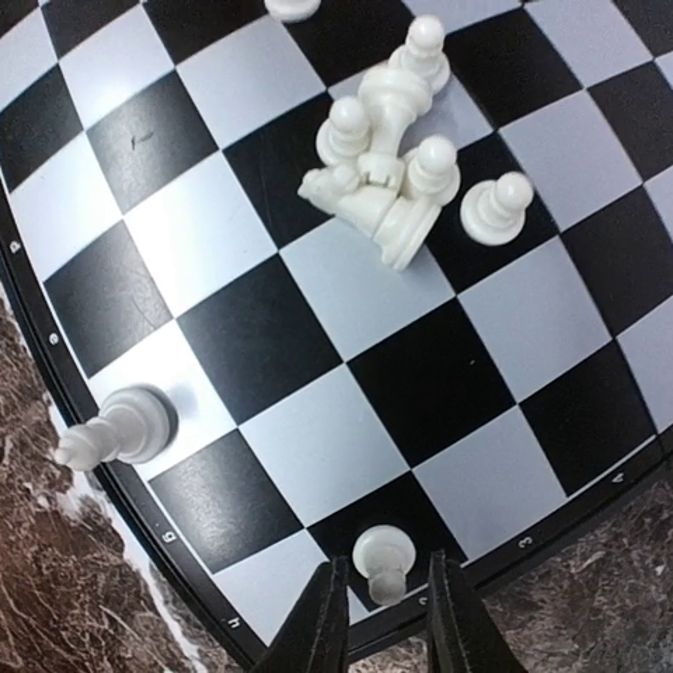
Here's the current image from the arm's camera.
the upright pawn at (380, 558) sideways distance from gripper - 0.2 centimetres to the left
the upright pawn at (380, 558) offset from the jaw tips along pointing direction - 1.3 centimetres
